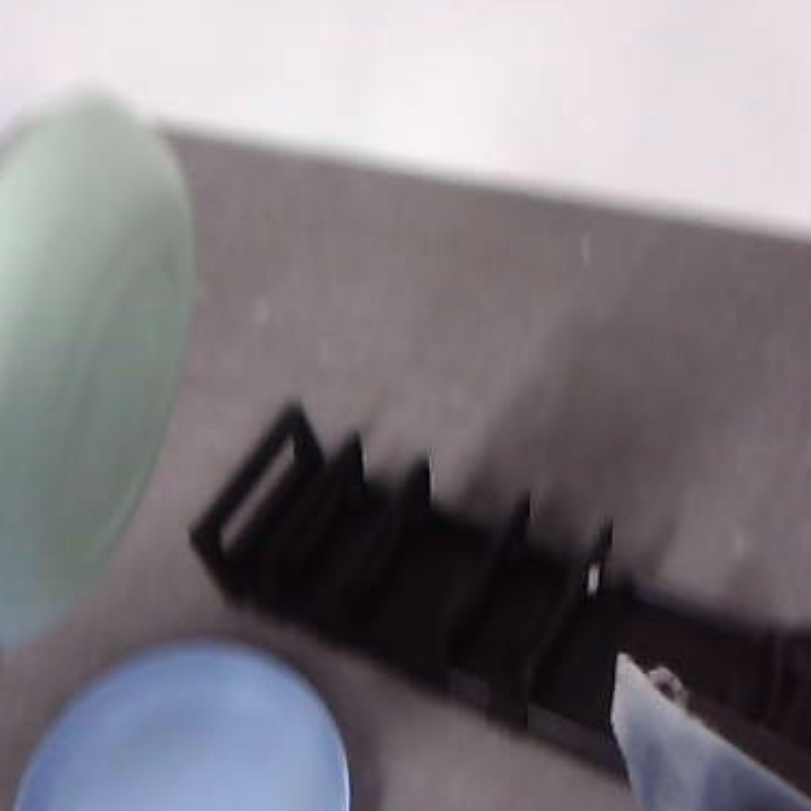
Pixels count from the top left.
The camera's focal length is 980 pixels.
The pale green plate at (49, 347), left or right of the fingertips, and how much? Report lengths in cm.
It's 8.1cm to the left.
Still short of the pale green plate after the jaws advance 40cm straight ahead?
No.
